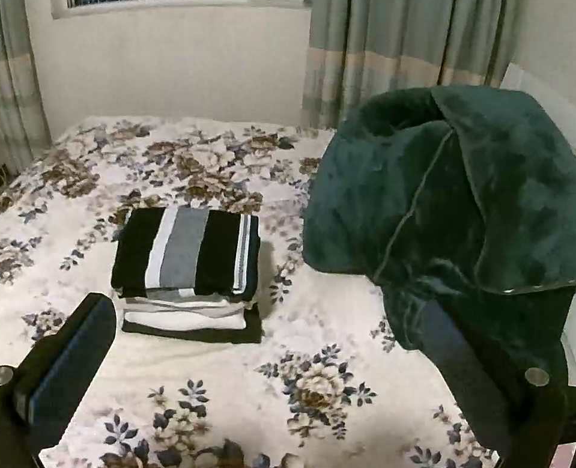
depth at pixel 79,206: 1.0 metres
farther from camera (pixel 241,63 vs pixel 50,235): Pixel 241,63
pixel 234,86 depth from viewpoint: 1.5 metres
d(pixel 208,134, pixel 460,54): 1.1 metres
